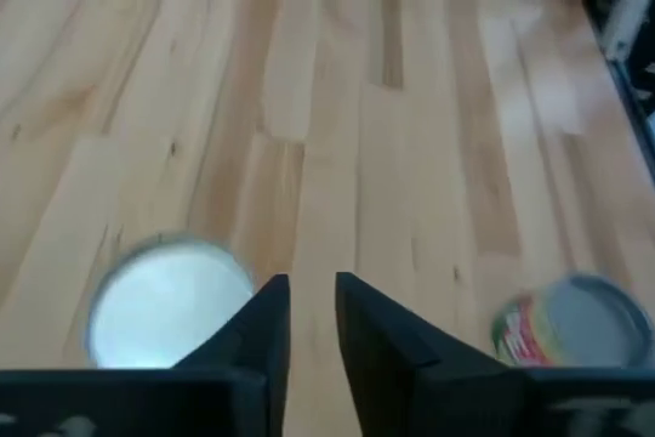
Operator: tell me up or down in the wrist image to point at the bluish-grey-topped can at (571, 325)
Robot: Nudge it down.
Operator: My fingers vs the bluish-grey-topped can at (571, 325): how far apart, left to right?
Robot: 16.0cm right, more or less.
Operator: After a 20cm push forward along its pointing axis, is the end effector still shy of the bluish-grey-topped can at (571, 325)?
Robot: Nope
